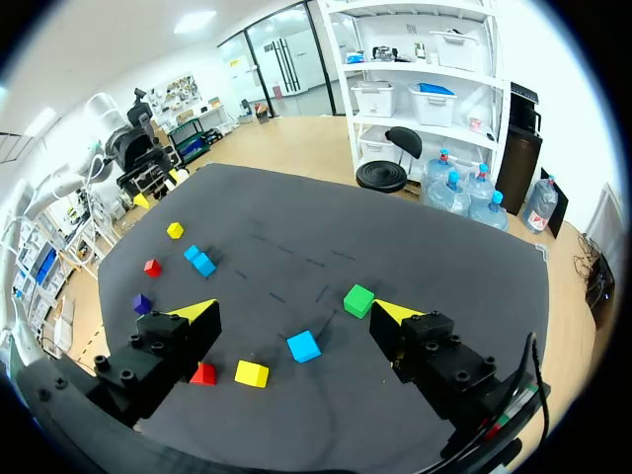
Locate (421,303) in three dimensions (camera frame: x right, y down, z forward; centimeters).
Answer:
(16.5, 10.3, 24.4)

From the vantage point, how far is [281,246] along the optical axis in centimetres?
38.6

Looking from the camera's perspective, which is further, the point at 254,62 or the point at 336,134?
the point at 254,62

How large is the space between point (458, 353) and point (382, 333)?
44 mm

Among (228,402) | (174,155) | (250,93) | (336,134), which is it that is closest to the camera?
(228,402)

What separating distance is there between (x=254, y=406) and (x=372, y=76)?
2055mm

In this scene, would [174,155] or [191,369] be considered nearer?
[191,369]

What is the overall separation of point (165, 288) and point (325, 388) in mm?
377

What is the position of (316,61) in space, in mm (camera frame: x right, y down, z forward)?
(245, -2982, 2798)

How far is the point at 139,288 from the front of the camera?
1.282 ft

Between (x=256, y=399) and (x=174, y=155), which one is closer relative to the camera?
(x=256, y=399)

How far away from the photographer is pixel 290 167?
7.352 feet

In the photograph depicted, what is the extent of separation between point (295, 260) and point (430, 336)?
29.9cm

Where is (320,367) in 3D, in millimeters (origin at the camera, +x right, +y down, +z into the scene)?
(22, 173, 221)

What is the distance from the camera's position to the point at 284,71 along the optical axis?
3238mm

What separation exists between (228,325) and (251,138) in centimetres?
373.3

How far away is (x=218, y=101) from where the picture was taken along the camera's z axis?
408.7 centimetres

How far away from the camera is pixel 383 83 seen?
1.10 m

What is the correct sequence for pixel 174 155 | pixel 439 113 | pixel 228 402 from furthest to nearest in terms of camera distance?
pixel 174 155
pixel 439 113
pixel 228 402

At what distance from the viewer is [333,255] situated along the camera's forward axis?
0.34 m

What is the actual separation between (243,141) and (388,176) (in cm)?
311.4

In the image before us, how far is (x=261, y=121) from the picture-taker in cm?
413.4

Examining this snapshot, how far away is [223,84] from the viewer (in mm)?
3973
